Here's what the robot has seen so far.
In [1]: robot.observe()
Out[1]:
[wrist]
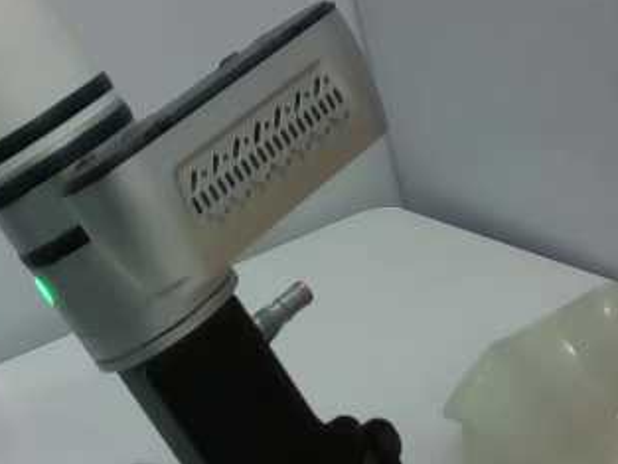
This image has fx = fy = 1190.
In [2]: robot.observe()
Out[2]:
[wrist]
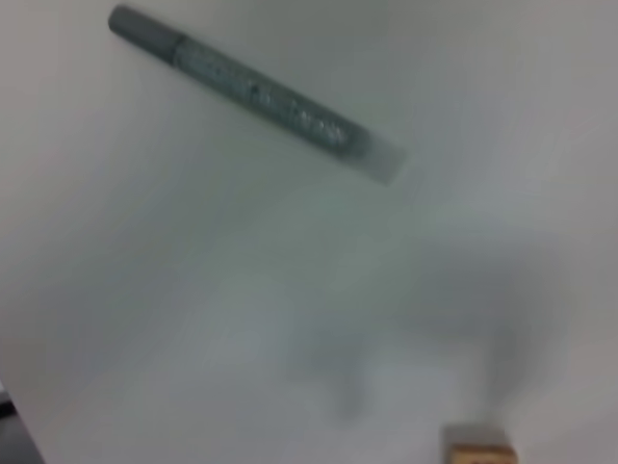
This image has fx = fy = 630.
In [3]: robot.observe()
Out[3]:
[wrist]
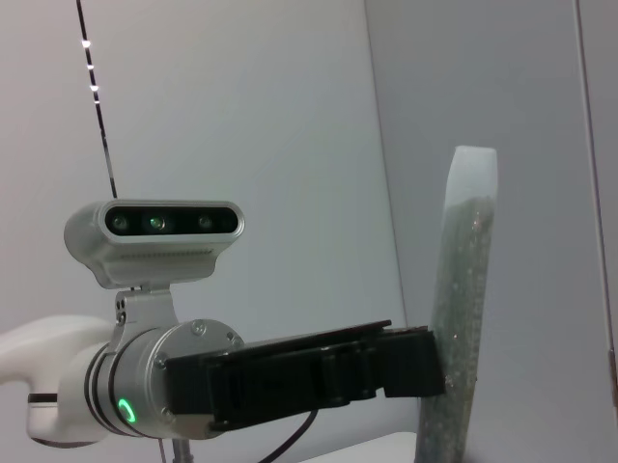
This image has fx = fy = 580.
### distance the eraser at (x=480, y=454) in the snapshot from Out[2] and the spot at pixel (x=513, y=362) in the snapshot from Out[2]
3 cm

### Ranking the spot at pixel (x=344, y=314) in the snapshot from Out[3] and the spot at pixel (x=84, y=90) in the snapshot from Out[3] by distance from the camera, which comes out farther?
The spot at pixel (x=344, y=314) in the snapshot from Out[3]

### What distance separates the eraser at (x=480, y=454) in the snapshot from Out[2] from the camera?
22 cm

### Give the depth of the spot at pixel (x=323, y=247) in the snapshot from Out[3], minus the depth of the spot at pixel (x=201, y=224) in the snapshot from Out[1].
45 cm

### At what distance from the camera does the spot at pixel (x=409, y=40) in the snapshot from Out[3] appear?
70 cm

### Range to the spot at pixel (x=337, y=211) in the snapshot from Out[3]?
81 cm

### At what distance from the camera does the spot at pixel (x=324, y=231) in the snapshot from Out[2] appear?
24 cm

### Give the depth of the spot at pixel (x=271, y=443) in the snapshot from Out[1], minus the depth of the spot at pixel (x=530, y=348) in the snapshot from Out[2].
16 cm

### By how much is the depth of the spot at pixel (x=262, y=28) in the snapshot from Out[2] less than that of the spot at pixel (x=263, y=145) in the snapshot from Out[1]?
11 cm

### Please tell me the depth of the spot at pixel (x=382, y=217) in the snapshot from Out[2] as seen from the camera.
24 cm

